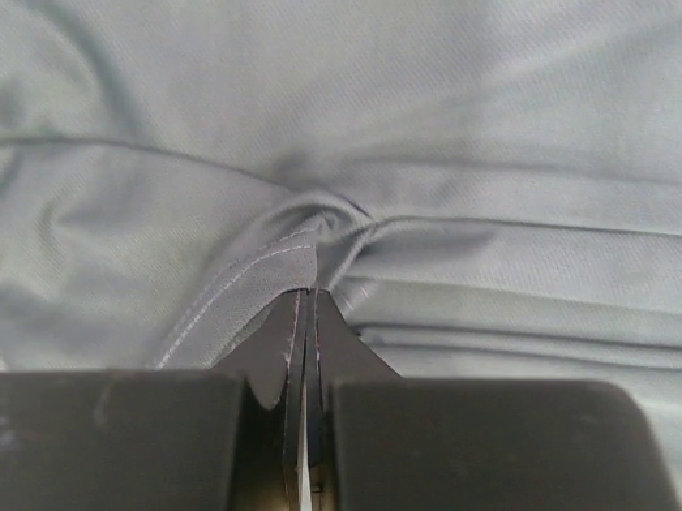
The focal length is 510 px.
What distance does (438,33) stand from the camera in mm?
169

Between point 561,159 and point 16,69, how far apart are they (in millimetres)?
193

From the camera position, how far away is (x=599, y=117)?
0.568 feet

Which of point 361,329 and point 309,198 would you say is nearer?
point 309,198

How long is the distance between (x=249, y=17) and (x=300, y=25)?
0.058ft

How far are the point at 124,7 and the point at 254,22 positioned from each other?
4.7cm

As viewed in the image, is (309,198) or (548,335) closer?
(309,198)

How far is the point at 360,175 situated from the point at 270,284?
50 millimetres

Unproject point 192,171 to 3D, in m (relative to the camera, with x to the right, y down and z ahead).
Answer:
(-0.054, -0.030, 0.181)

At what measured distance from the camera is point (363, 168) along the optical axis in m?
0.180

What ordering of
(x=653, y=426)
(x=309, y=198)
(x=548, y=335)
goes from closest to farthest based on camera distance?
(x=653, y=426) → (x=309, y=198) → (x=548, y=335)

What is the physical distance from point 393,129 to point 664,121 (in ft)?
0.294

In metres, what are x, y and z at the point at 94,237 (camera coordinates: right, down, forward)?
(-0.090, -0.006, 0.181)

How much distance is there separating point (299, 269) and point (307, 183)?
31 millimetres

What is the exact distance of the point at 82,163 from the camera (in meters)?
0.179

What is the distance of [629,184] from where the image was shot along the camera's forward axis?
0.582ft

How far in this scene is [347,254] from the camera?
174mm

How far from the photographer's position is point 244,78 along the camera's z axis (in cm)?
17.5

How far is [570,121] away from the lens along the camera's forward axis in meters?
0.174

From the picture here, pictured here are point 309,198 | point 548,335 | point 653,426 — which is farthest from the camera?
point 548,335

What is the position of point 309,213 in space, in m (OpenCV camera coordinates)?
(-0.011, -0.015, 0.176)

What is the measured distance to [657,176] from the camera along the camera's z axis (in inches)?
6.94
